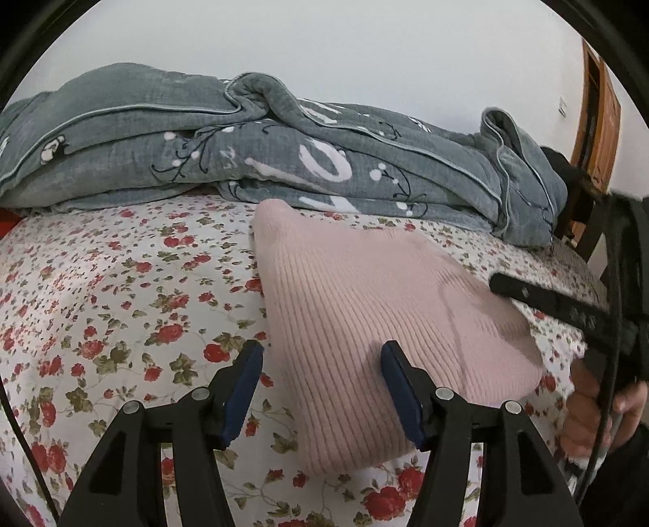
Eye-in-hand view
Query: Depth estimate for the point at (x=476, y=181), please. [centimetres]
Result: 42.8 cm
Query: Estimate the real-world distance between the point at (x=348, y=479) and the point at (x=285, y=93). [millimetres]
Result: 511 mm
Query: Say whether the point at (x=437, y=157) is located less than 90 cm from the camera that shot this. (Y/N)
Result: Y
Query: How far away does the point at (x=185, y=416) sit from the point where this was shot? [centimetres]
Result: 6.1 cm
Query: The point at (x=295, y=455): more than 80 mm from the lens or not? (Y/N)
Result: Y
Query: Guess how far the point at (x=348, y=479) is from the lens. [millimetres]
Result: 105 mm
